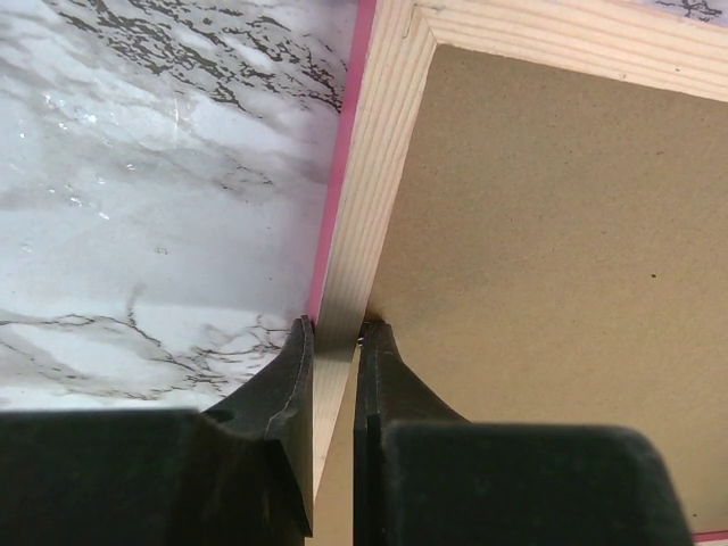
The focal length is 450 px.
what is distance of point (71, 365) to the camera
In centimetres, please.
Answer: 15.5cm
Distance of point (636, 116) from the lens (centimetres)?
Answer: 12.2cm
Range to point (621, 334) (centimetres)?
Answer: 18.6cm
